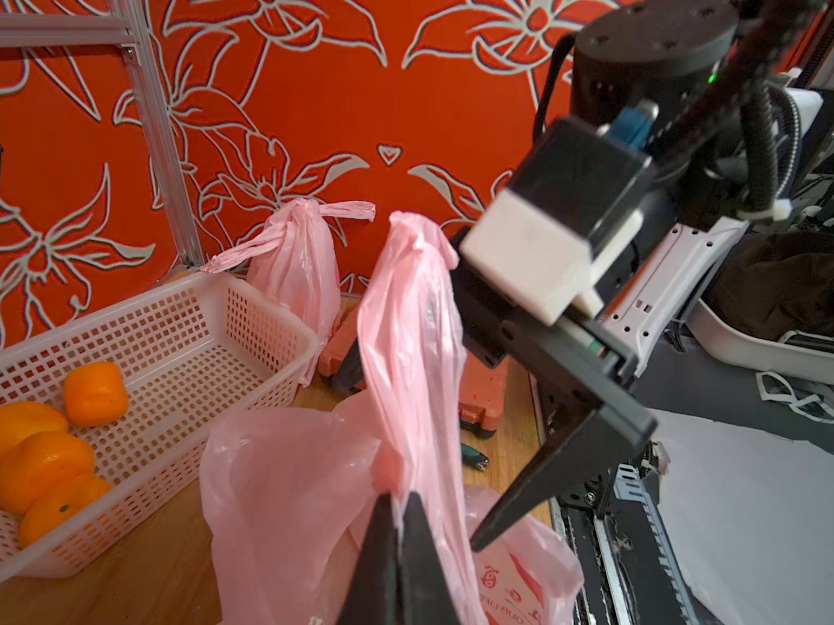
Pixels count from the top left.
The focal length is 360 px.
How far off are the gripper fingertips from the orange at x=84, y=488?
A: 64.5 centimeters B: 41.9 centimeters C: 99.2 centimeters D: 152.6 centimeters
B: 41.9 centimeters
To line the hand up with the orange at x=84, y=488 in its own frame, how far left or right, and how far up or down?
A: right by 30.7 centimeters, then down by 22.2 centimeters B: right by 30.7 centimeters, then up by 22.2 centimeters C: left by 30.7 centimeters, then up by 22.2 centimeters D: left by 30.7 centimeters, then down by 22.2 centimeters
D: left by 30.7 centimeters, then down by 22.2 centimeters
